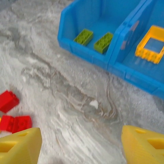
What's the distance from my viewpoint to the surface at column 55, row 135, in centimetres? Roughly 28.0 cm.
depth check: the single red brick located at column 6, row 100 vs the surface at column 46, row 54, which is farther The surface at column 46, row 54 sits farther back.
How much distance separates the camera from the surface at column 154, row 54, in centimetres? Looks like 32.6 cm.
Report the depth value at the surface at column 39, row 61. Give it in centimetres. I'd estimate 38.6 cm.
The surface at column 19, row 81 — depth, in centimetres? Maybe 35.4 cm.
